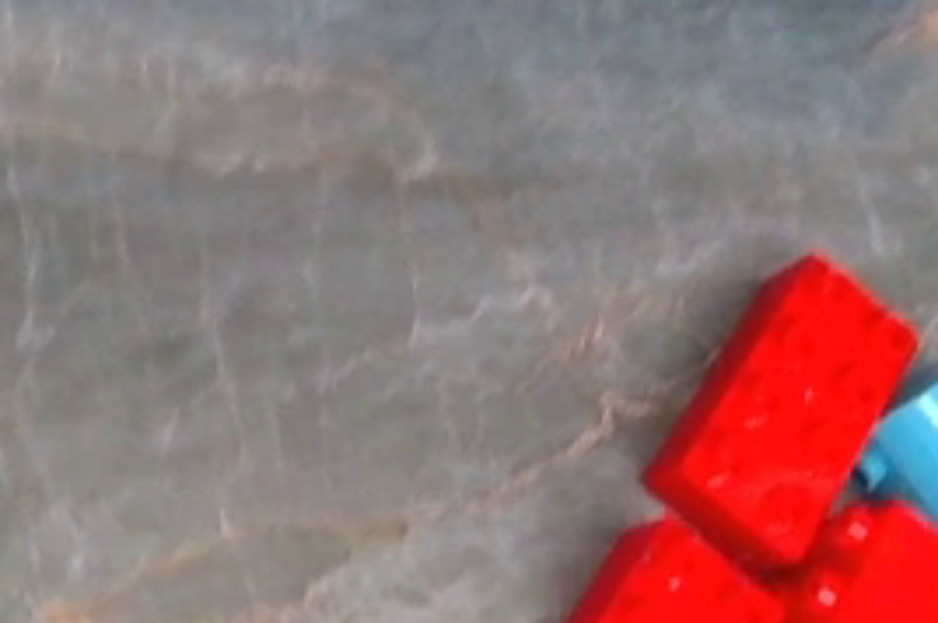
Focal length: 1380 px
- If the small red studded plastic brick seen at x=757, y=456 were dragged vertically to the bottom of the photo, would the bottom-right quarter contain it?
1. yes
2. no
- 1
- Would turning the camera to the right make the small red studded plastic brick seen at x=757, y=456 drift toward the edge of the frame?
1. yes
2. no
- 2
